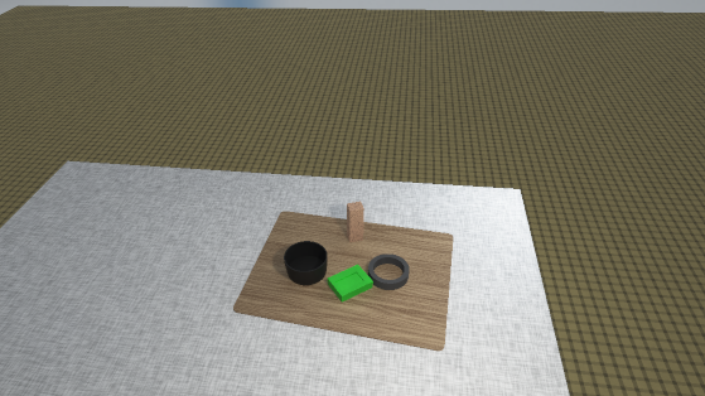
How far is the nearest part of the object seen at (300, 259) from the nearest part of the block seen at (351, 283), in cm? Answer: 1.8
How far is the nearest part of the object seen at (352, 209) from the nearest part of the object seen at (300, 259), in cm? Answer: 9.5
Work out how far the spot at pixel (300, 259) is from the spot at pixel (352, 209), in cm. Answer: 18.4
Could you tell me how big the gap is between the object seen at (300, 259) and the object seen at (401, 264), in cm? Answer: 10.2
